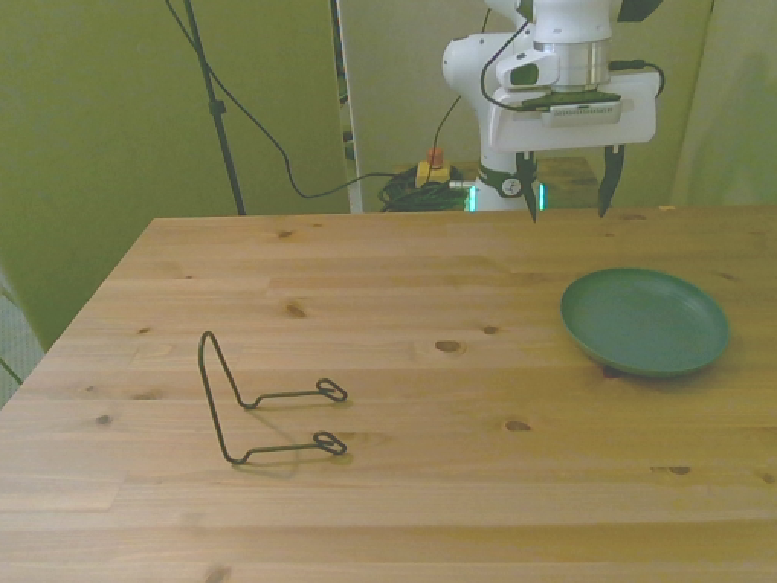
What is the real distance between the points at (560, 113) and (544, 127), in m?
0.024
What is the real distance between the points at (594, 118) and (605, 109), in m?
0.016
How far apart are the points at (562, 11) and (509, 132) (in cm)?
14.3
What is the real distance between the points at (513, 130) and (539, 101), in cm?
4.4
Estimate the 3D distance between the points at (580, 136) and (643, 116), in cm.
7.4
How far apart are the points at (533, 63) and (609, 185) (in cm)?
18.5
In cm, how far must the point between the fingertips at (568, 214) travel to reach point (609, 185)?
6.3
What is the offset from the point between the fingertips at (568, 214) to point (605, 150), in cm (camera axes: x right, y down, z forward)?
3.2, -7.4, -5.0
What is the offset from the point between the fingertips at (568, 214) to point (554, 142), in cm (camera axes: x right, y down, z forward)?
-3.2, -8.1, -6.1
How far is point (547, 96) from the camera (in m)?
0.685
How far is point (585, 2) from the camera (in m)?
0.619
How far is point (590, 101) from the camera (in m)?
0.692
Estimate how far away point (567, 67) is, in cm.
65.0
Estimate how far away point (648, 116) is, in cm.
69.5
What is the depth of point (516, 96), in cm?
68.1
